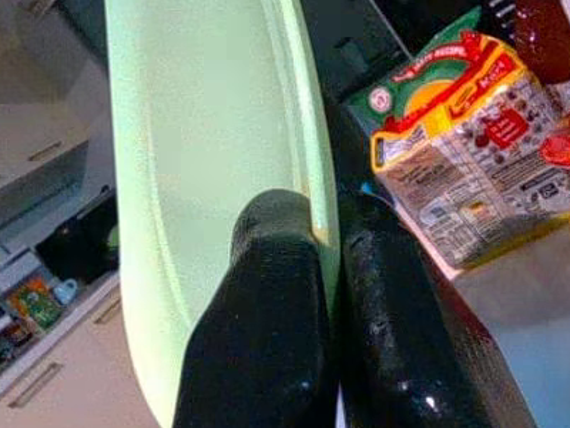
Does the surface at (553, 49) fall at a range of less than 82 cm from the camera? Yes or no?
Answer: Yes.
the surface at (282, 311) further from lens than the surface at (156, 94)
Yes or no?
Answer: No.
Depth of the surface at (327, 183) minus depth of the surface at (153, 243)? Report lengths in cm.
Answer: Roughly -14.7 cm.
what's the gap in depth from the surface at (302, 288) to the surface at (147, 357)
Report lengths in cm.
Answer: Roughly 15.5 cm.
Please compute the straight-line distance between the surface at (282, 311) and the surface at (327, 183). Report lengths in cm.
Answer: Roughly 2.3 cm.
